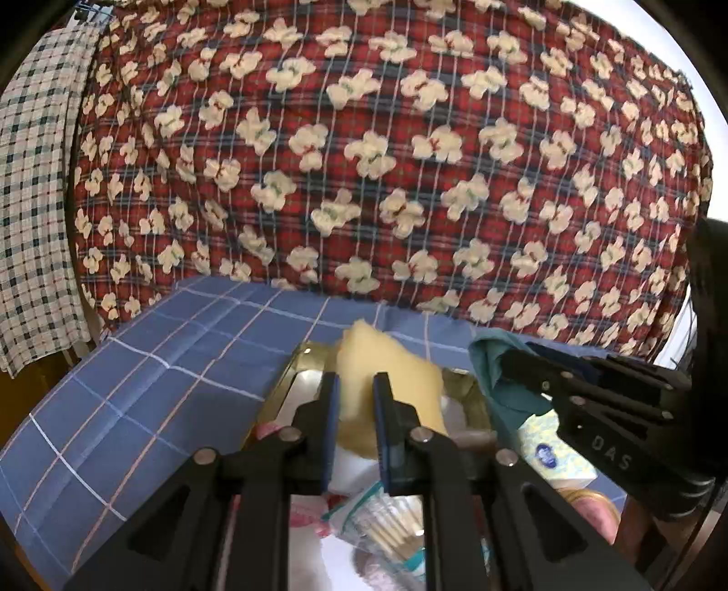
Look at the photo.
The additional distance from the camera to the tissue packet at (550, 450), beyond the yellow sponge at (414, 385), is 0.05 m.
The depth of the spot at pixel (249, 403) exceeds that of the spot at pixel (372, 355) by 0.13 m.
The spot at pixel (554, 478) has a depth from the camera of 0.16 m.
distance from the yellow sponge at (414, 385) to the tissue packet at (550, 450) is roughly 0.18 m
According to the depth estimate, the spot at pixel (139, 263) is 0.51 m from the camera.
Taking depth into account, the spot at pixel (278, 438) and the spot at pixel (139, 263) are 0.68 m apart.
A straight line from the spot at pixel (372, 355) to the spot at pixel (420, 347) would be 0.28 m long.
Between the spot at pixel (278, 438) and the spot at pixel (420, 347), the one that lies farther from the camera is the spot at pixel (420, 347).
